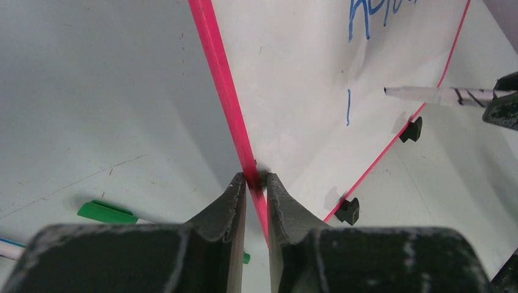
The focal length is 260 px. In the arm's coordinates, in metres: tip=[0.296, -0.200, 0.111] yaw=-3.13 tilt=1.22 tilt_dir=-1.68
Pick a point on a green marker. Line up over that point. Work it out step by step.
Green marker: at (107, 211)
Going straight down, the gripper lands at: (221, 202)
Offset right in the picture ~ -0.092 m
Offset up in the picture ~ -0.012 m
Picture right, in the arm's axes = (cos(yaw), sin(yaw)) = (cos(-3.13), sin(-3.13)) = (-1.000, -0.012)
Picture up, in the arm's axes = (-sin(yaw), cos(yaw)) = (0.012, -1.000)
Move = offset right * picture right + offset up * picture up = -0.092 * (-1.000, -0.012) + (-0.012) * (0.012, -1.000) = (0.092, 0.013) m
Goal = tip + move = (0.296, -0.200) + (0.092, 0.013) = (0.388, -0.187) m
Length of the move = sqrt(0.092**2 + 0.013**2) = 0.093 m
Already lined up (within 0.02 m)? 0.093 >= 0.02, so no
